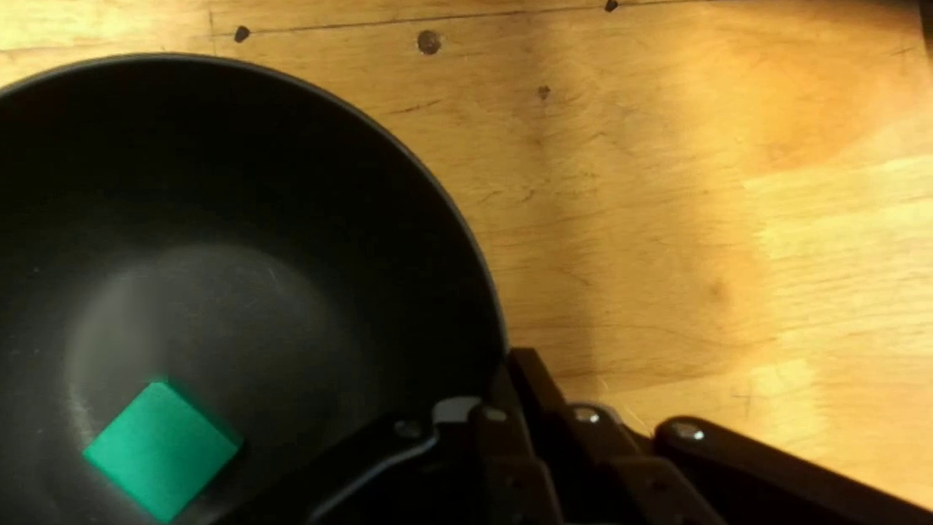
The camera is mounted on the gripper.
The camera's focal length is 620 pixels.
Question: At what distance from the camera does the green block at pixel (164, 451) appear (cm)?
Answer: 20.2cm.

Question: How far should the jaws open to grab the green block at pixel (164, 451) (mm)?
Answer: Maybe 37mm.

